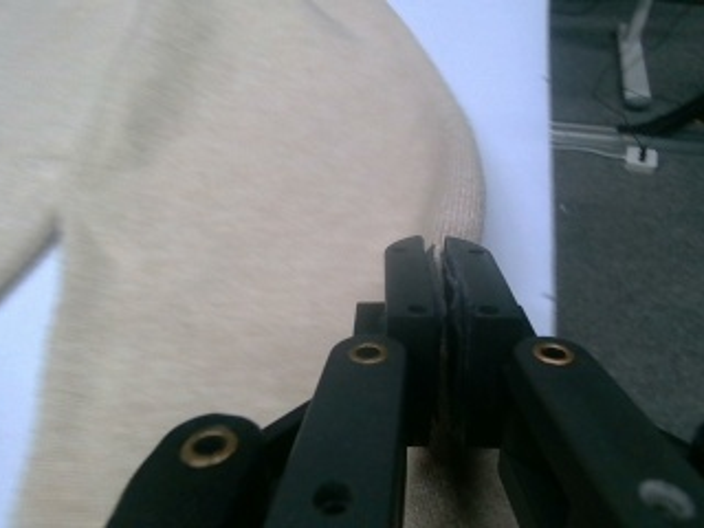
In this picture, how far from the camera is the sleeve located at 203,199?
~18.2 centimeters
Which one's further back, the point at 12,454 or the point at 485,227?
the point at 485,227
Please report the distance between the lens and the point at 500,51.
~23.2 centimeters
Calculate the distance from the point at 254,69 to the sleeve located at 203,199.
~7.9 centimeters
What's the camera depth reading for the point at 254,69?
~22.5 centimeters
